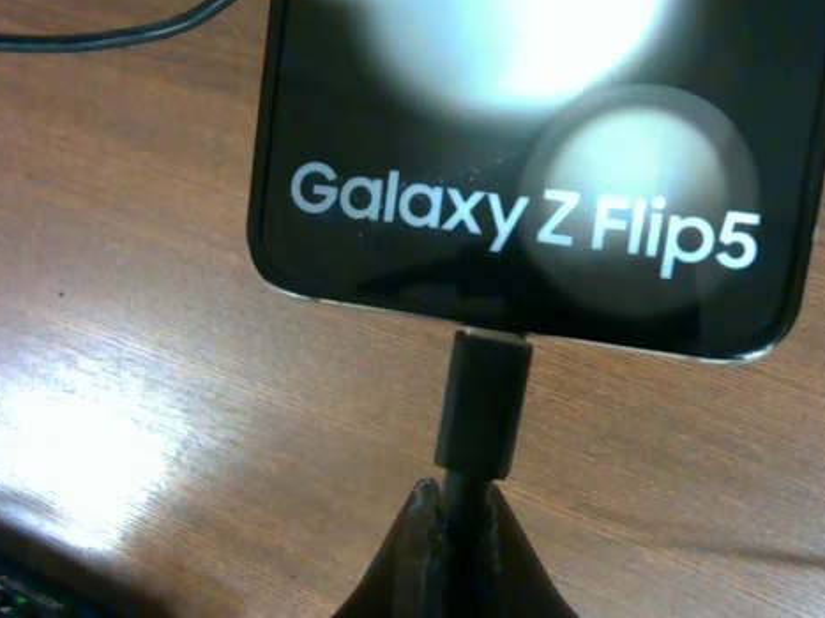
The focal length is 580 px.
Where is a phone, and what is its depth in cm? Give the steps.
Pixel: (543, 149)
Edge pixels: (261, 115), (821, 175)
Span in pixels = √((821 − 261)² + (175 − 115)²) = 563 px
Physical span ≈ 6.8 cm
Depth = focal length × physical span / span in pixels = 580 × 6.8 / 563 = 7.0 cm
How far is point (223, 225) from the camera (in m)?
0.35
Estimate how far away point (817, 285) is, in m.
0.28
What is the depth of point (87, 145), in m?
0.37
